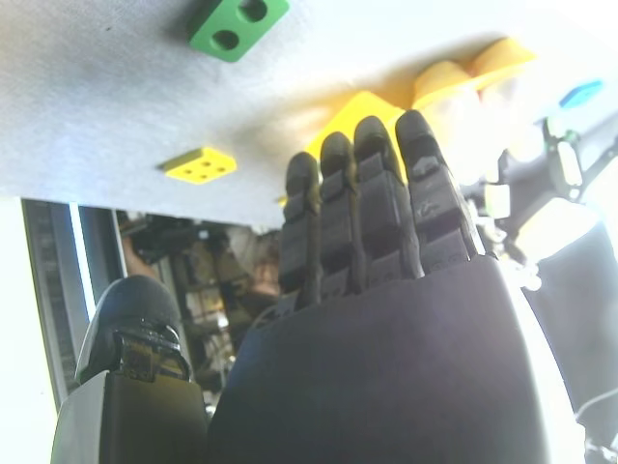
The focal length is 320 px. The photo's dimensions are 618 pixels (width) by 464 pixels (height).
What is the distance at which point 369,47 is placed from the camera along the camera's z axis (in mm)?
190

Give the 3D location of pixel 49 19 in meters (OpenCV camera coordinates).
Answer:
(-0.110, -0.089, 0.120)

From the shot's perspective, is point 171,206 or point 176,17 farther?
point 171,206

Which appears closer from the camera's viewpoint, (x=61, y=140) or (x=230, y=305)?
(x=61, y=140)

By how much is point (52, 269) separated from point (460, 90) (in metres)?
0.49

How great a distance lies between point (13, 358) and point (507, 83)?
55.2cm

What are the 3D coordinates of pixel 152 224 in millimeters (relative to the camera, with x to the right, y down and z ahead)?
(-564, -70, 1007)

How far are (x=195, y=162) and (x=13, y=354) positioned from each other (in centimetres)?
32.9

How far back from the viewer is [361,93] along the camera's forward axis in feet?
0.76

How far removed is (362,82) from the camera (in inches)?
8.73

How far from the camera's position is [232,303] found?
1.50 m

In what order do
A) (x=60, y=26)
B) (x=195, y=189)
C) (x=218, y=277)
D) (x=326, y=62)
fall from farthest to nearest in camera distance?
1. (x=218, y=277)
2. (x=195, y=189)
3. (x=326, y=62)
4. (x=60, y=26)

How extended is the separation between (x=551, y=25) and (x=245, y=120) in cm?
22.5

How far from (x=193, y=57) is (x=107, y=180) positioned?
0.499ft

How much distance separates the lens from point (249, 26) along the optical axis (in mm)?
142

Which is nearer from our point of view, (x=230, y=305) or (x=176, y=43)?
(x=176, y=43)

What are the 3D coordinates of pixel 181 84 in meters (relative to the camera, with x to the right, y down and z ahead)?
(-0.084, -0.091, 0.177)

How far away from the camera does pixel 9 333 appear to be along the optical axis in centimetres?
35.2

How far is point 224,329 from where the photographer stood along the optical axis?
147.9cm

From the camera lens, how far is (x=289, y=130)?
25.9 centimetres

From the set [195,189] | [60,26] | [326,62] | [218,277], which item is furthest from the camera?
[218,277]

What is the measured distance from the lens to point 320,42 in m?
0.17

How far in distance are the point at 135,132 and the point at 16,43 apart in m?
0.08
